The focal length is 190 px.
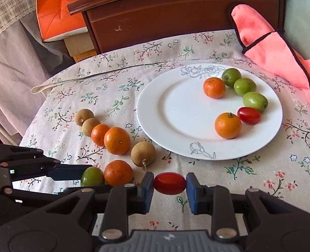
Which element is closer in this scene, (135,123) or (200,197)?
(200,197)

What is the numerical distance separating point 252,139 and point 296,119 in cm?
9.3

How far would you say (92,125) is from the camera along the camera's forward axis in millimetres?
267

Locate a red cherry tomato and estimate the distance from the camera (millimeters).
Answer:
(169,183), 129 millimeters

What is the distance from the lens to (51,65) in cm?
55.6

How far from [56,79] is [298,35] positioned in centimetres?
57.5

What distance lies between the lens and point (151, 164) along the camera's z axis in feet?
0.730

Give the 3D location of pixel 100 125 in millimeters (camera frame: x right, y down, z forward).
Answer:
(-72, -1, 253)

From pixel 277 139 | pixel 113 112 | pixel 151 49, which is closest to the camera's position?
pixel 277 139

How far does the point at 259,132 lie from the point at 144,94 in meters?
0.172

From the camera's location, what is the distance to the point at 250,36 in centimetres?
33.6

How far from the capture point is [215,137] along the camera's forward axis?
0.223m

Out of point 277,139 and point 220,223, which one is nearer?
point 220,223

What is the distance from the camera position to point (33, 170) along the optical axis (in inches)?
6.72

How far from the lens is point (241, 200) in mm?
83

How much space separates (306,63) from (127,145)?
0.344 m

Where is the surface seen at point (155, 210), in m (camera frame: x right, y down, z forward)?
(0.000, 0.084, 0.182)

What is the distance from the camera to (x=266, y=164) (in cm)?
18.9
